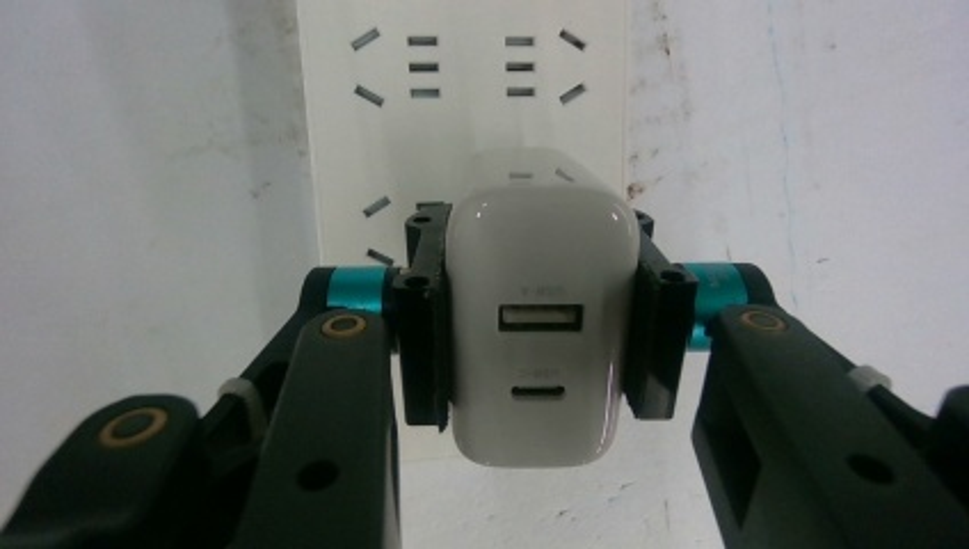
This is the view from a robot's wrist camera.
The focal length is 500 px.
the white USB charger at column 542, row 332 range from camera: 3.5 in
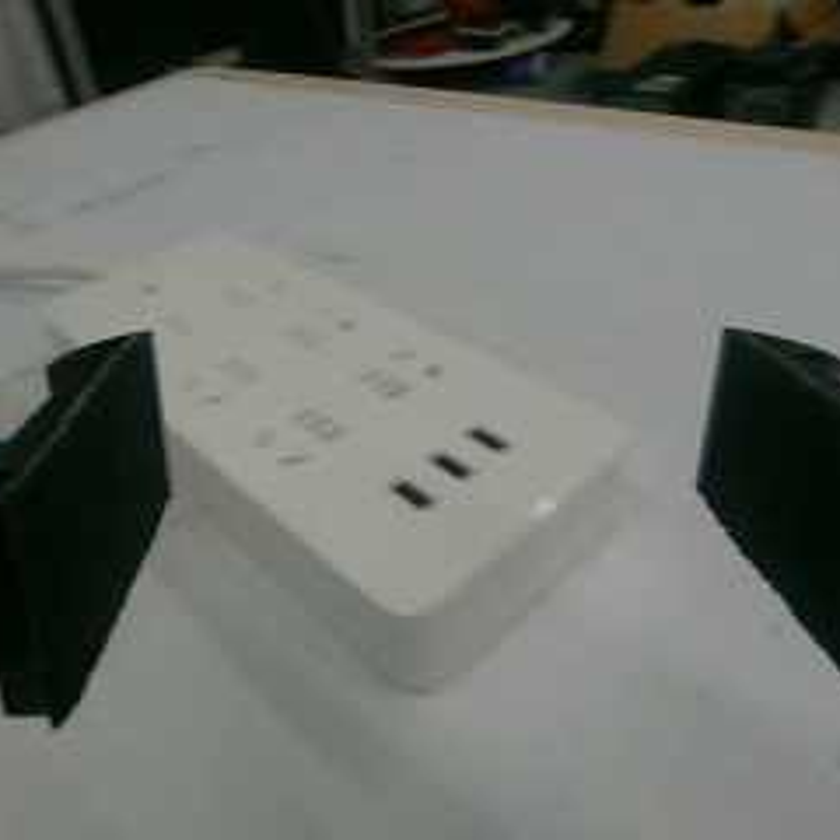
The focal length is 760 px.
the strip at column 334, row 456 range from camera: 8.1 in
